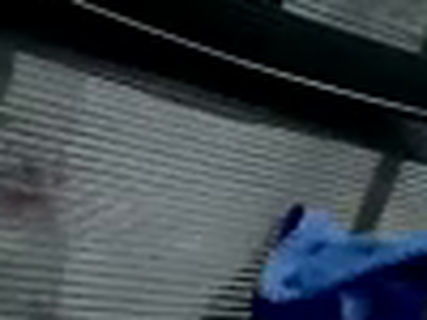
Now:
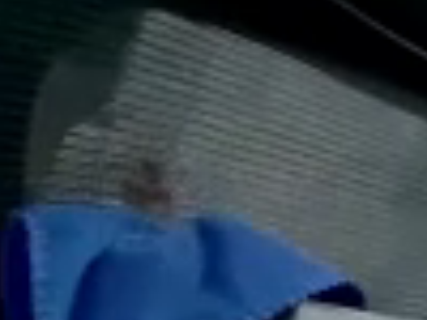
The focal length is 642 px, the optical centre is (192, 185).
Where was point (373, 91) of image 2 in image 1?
[59, 63]
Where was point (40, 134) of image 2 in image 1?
out of view
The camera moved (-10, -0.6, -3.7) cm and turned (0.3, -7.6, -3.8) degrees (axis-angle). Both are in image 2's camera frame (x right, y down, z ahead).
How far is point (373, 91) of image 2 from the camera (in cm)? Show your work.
In image 1: (59, 63)
Lens distortion: too large to triangulate
Depth by eye ≈ 29.3 cm
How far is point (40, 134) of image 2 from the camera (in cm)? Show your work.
In image 1: out of view, so can't triangulate
Depth by eye ≈ 22.7 cm
